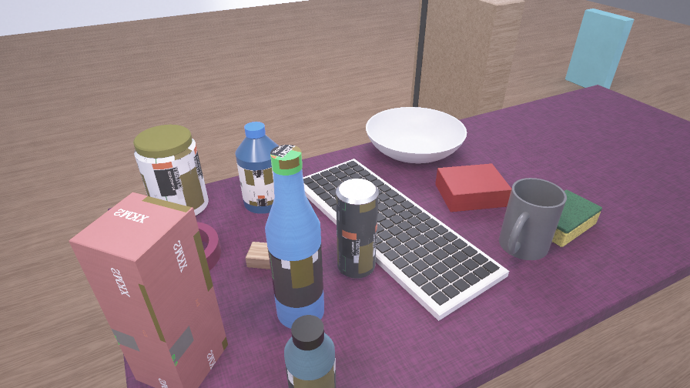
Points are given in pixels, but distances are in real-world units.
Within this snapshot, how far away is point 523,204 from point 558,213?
49 millimetres

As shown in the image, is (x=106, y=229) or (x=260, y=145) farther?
(x=260, y=145)

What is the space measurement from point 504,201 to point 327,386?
0.442m

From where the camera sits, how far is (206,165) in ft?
7.017

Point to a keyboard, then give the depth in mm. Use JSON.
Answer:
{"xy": [413, 243], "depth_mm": 644}

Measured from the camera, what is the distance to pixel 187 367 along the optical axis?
45.5 cm

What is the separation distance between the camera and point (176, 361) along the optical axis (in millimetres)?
434

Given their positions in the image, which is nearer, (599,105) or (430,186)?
(430,186)

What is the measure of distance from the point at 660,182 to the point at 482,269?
1.454 ft

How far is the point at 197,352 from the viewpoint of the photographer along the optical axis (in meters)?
0.467

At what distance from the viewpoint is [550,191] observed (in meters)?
0.636

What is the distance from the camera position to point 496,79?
186.3 cm

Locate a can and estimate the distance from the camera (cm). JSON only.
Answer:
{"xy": [356, 227], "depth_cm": 55.4}

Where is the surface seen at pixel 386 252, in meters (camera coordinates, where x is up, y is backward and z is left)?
(-0.082, -0.634, -0.058)

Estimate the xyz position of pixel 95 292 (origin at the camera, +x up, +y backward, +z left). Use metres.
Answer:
(-0.089, -0.407, 0.226)

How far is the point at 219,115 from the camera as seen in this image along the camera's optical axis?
2.587 metres

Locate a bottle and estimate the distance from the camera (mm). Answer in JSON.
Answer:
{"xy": [256, 168], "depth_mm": 680}

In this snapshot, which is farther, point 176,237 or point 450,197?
point 450,197

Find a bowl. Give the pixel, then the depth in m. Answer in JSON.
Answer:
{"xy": [416, 134], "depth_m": 0.933}

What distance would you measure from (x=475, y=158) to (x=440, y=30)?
1.317 metres

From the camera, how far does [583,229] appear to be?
2.226ft
